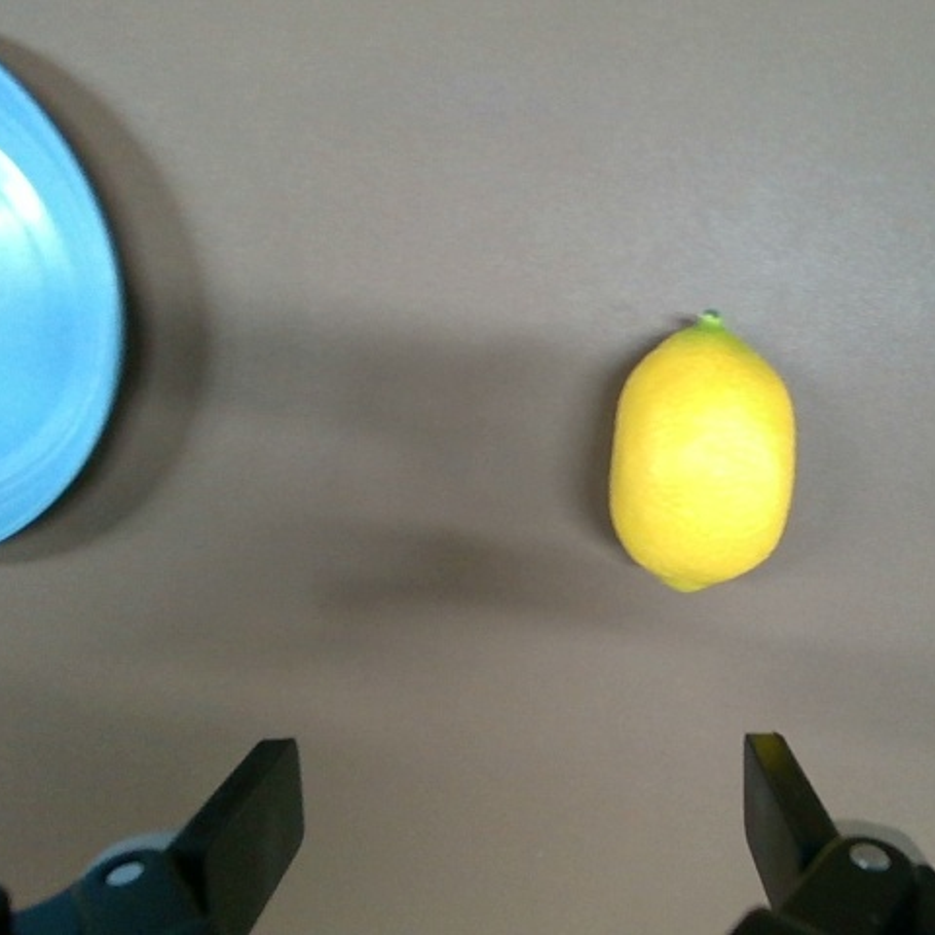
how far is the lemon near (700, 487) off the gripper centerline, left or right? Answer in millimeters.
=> Close to 50 millimeters right.
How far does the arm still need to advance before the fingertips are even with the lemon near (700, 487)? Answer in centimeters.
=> About 6.8 centimeters.
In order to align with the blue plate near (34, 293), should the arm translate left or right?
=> From what I can see, left.
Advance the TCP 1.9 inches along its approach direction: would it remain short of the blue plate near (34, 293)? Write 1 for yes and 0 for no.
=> 1
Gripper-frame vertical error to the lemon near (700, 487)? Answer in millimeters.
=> Move the gripper 47 millimeters up.
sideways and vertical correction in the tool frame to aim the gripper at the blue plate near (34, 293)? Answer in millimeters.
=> You'd move 183 millimeters left and 111 millimeters up.
